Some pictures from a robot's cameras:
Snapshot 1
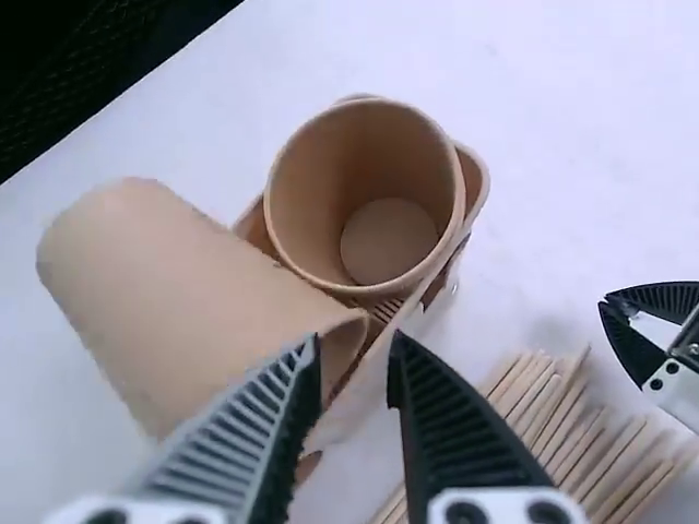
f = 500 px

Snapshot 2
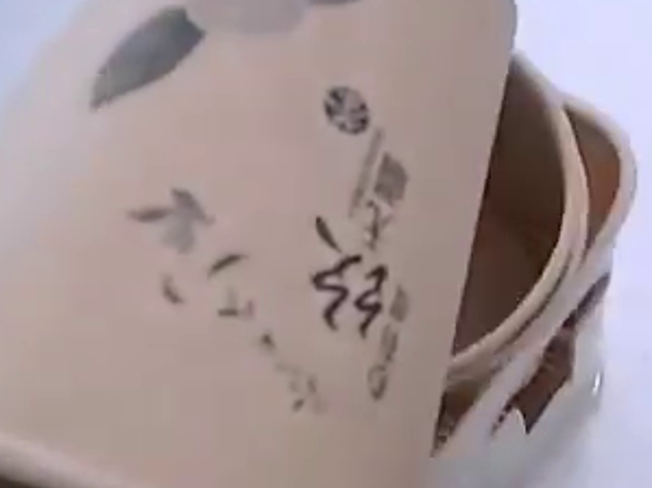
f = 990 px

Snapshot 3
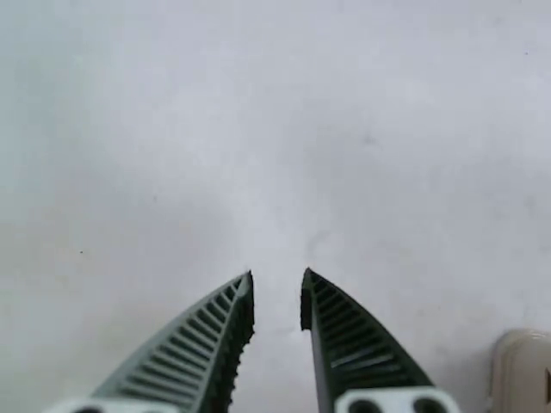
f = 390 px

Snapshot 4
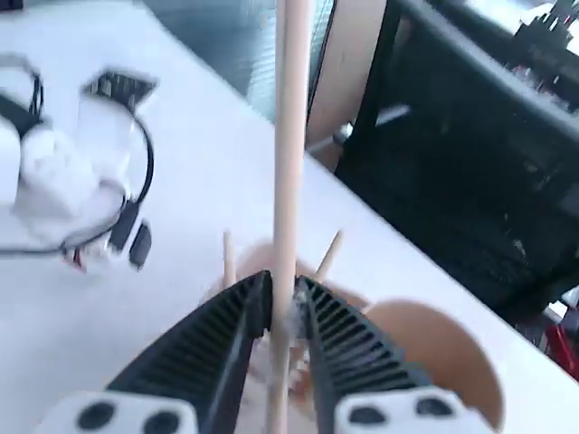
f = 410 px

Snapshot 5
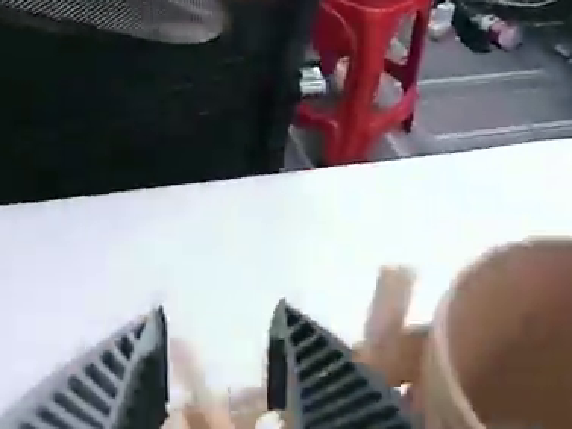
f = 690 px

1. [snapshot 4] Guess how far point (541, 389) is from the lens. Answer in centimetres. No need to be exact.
about 43 cm
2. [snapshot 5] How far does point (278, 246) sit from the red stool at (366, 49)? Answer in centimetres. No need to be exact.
about 93 cm
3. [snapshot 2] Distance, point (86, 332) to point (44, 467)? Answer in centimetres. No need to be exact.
about 2 cm
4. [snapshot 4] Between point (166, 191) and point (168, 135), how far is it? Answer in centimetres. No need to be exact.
about 10 cm
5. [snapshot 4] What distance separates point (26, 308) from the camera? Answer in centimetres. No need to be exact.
about 33 cm
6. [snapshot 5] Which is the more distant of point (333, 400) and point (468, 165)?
point (468, 165)
